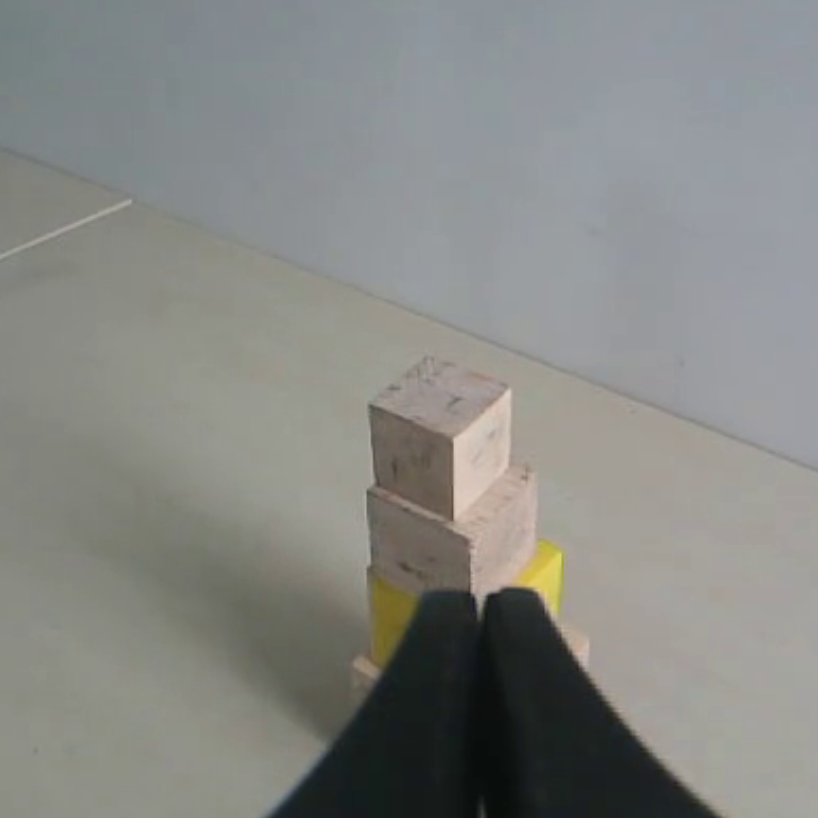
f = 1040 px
Q: Would a 10 centimetres gap between the fingers be too small for the small cube at (443, 418)?
A: Nope.
Q: In terms of the image's left and right, which way does the small cube at (443, 418) go to reach the thin white strip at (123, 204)?
A: Left.
Q: Starting from the thin white strip, which way in the image do you go to reach the small cube at (443, 418): up or down?
A: Down.
Q: Answer farther or closer: relative to the camera, which way must the small cube at (443, 418) move to reach the thin white strip?
A: Farther.
